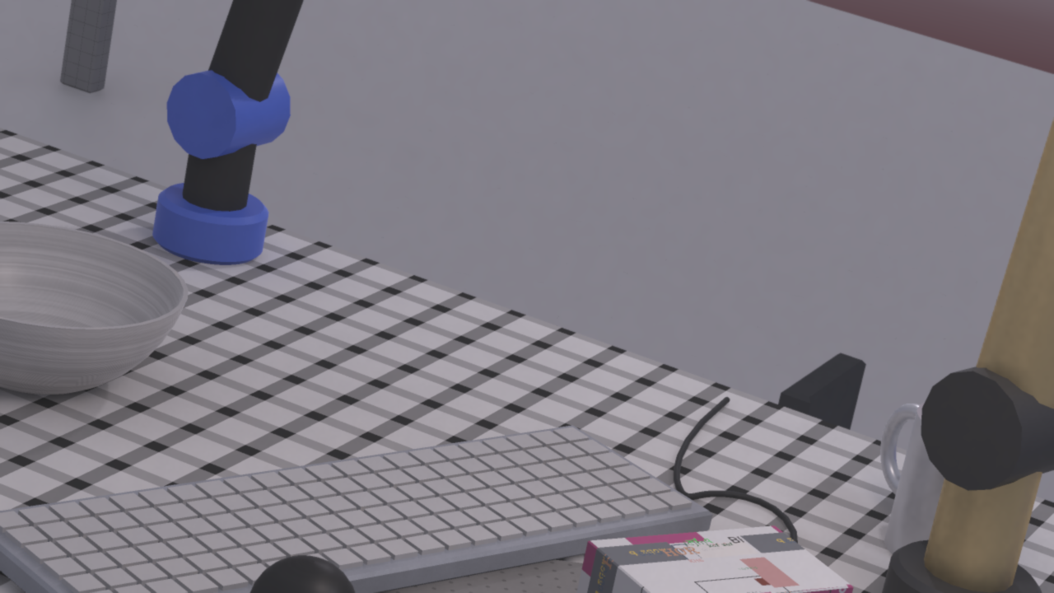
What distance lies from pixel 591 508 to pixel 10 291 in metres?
0.41

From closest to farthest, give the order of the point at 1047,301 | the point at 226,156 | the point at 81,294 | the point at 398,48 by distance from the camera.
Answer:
the point at 1047,301
the point at 81,294
the point at 226,156
the point at 398,48

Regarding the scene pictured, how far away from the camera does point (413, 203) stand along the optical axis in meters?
4.54

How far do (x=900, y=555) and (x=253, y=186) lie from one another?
2.85 metres

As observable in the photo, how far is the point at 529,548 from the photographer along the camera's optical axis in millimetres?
1671

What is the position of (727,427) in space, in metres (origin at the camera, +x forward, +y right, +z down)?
(1.940, 0.131, 0.086)

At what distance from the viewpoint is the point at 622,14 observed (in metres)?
5.90

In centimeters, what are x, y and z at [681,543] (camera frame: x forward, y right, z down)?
(156.2, 8.1, 13.0)

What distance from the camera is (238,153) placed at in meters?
2.03

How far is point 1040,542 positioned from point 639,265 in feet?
8.60

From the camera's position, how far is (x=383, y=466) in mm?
1727

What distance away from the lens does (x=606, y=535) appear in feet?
5.61

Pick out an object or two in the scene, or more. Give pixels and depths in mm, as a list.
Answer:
- keyboard [351, 519]: 1650 mm

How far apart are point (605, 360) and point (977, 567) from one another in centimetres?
41.0

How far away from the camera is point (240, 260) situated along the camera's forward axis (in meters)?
2.05

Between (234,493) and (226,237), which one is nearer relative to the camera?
(234,493)

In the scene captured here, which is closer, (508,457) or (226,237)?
(508,457)

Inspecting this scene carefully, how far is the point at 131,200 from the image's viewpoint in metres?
2.14
